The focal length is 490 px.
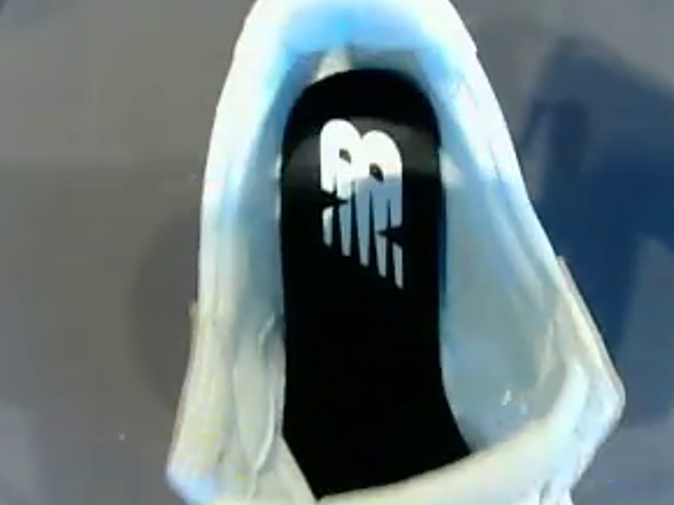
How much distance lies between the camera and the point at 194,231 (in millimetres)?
211

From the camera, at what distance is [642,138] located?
0.688ft

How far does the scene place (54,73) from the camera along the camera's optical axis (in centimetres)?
21.4

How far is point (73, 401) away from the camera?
20.9 centimetres

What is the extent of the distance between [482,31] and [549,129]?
0.058m

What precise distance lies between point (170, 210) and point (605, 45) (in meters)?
0.226

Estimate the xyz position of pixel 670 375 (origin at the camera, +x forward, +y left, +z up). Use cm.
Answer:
(20.5, -17.2, -5.9)

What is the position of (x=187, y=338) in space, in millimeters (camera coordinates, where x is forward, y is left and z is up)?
(209, 67, -36)

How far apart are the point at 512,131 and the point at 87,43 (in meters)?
0.216

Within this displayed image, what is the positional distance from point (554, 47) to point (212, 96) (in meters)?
0.163

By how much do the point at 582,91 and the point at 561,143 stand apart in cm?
3.2

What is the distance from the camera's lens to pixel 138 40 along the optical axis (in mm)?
214

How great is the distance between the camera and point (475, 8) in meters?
0.212

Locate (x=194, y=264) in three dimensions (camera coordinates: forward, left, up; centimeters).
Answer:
(21.0, 6.3, -0.3)

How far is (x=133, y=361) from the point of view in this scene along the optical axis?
209 mm

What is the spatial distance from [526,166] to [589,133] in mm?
39

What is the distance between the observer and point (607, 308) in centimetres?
20.7

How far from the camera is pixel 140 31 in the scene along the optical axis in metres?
0.214
